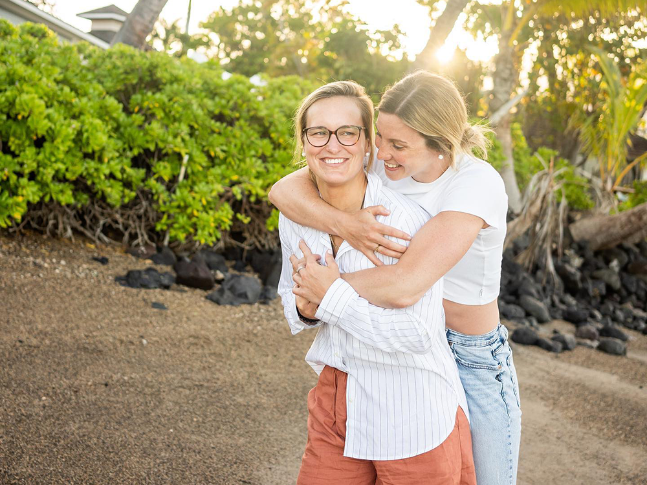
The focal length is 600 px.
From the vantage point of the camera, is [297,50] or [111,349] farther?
[297,50]

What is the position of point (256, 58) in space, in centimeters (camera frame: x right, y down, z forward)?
(-278, -765, 2502)

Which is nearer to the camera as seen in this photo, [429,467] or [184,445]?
[429,467]

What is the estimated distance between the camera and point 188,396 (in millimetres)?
4125

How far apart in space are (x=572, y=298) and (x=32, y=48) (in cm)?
814

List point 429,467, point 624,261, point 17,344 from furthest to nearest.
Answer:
point 624,261, point 17,344, point 429,467

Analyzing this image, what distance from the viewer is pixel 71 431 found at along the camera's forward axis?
3.42 meters

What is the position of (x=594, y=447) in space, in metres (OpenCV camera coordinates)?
(1.93, 1.47, 4.30)

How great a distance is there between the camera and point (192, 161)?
6109mm

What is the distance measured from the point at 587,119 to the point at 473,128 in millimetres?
13038

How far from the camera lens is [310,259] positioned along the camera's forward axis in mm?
2057

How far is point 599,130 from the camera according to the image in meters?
13.7

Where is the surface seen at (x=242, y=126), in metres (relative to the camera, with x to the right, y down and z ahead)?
(-0.89, -1.27, 6.56)

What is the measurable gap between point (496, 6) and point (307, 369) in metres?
11.7

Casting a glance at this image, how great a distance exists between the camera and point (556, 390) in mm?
5301

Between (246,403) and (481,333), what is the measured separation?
2364mm

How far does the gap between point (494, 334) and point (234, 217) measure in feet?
16.9

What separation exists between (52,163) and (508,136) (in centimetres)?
912

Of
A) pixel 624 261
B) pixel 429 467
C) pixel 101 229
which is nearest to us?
pixel 429 467

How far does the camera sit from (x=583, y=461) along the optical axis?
4.07 meters

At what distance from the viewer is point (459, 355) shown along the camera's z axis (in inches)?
90.0

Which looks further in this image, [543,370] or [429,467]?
[543,370]

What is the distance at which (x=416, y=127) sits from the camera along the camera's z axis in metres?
2.09
